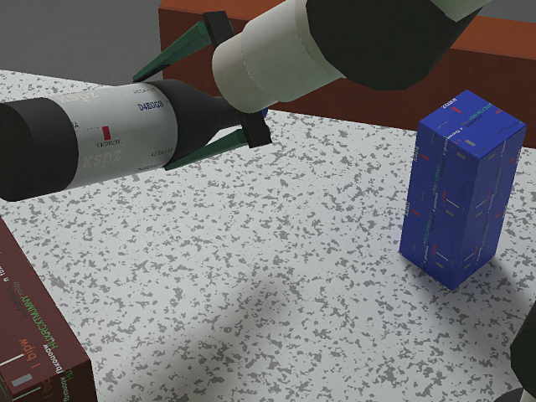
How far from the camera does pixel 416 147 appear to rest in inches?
38.76

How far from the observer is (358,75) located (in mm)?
728

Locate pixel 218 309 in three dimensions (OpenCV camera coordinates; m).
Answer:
(-0.049, 0.106, 1.033)

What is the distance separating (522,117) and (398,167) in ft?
3.544

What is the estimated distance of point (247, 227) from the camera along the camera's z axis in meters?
1.113

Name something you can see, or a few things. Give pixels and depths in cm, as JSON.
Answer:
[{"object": "bottle", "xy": [103, 135], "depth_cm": 82.8}]

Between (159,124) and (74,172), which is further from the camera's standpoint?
(159,124)

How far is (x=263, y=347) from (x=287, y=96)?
0.980ft

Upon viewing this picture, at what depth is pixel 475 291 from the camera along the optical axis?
105.5cm

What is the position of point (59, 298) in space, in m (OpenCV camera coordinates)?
(-0.206, 0.096, 1.039)

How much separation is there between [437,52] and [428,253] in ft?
1.323

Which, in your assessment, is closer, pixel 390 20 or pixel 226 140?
pixel 390 20

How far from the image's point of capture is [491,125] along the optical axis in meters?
0.962

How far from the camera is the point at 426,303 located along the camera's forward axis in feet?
3.420

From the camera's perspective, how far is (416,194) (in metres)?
1.019

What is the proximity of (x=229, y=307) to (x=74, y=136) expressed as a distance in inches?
11.67

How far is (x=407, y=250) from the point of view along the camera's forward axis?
107.5cm

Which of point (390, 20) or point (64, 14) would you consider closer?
point (390, 20)
